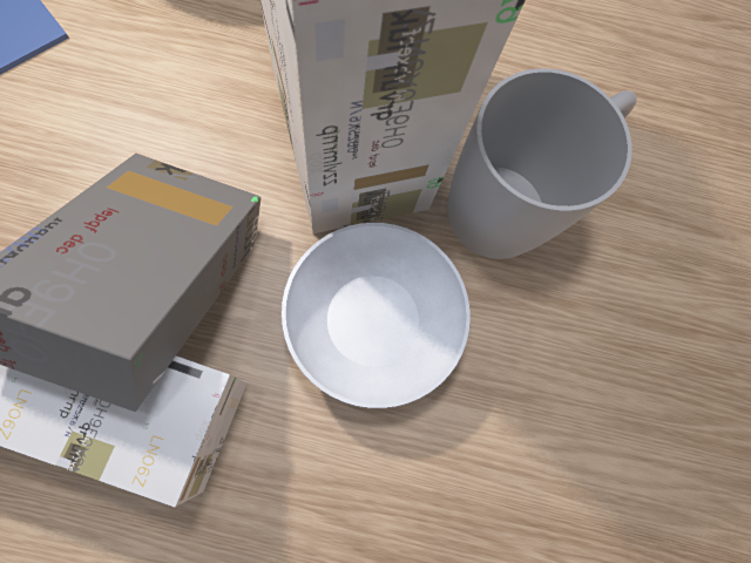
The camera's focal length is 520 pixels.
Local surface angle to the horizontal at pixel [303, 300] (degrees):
47 degrees
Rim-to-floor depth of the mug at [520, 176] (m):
0.091 meters
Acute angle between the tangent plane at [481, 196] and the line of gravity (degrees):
1 degree
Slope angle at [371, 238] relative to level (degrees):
56 degrees
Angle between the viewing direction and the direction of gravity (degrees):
16 degrees
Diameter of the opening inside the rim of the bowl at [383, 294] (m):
0.101 meters
